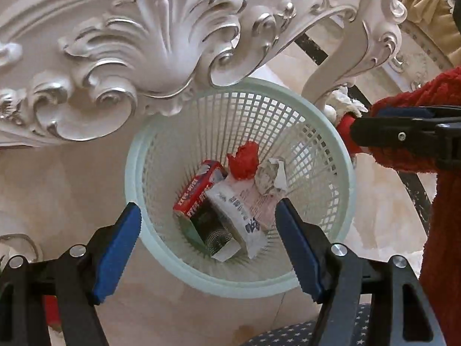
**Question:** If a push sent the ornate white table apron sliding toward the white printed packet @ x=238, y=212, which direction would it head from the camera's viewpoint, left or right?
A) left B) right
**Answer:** B

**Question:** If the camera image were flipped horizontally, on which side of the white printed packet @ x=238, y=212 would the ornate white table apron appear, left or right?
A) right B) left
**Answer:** A

